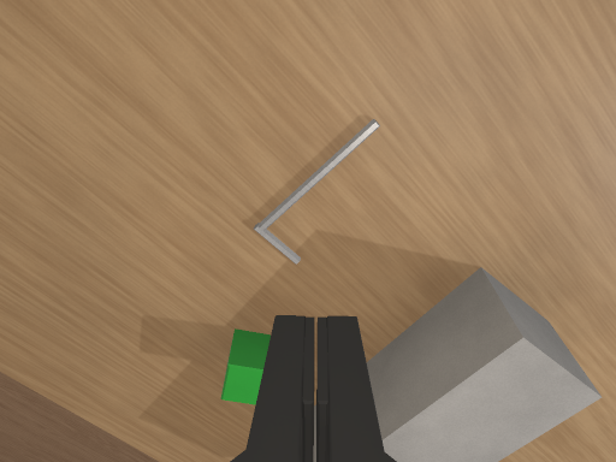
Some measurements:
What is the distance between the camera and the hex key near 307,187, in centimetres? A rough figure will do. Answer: 18
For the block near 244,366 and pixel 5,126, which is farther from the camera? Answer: block near 244,366
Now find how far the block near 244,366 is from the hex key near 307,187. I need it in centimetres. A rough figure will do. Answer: 8
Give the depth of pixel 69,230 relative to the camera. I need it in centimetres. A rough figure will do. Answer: 20
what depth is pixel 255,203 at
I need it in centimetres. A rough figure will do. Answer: 19
